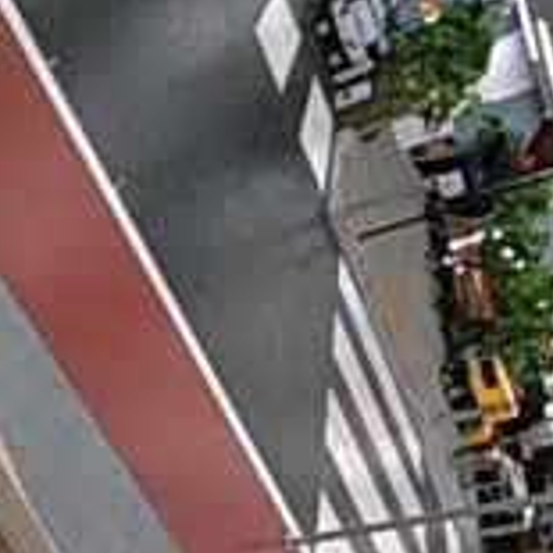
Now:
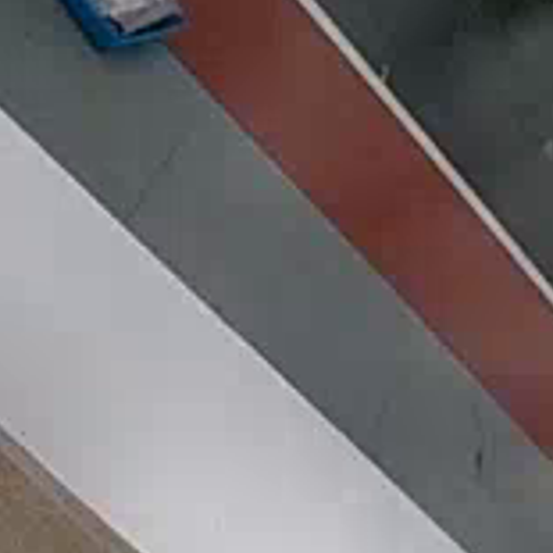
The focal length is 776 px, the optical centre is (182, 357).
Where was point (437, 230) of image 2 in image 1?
[135, 341]
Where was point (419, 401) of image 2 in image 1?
[75, 504]
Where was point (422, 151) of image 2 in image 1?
[140, 265]
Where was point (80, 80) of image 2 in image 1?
out of view
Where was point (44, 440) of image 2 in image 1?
out of view
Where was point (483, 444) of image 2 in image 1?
[131, 552]
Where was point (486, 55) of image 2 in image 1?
[224, 189]
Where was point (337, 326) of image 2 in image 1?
[6, 420]
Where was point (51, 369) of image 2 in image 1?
out of view
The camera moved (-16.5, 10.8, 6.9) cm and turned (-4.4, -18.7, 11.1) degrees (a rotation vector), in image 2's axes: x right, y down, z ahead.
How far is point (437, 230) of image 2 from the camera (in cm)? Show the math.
In image 1: (135, 341)
Lens distortion: small
With the camera's turn undone = (135, 341) rotated by (4.4, 18.7, -11.1) degrees = (384, 264)
Shift in x = 384 - 437 = -53 px
Pixels from centre = 384 - 182 = 202 px
Depth = (focal length × move right - pixels from centre × move ahead) / shift = (776 × (-16.5) - 202 × 6.9) / (-53) = (-12804 - 1393.8) / (-53) = -14197.8 / (-53) = 267.9 cm
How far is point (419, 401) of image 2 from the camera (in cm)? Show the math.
In image 1: (75, 504)
Lens distortion: small
With the camera's turn undone = (75, 504) rotated by (4.4, 18.7, -11.1) degrees = (354, 438)
Shift in x = 354 - 419 = -65 px
Pixels from centre = 354 - 182 = 172 px
Depth = (focal length × move right - pixels from centre × move ahead) / shift = (776 × (-16.5) - 172 × 6.9) / (-65) = (-12804 - 1186.8) / (-65) = -13990.8 / (-65) = 215.2 cm
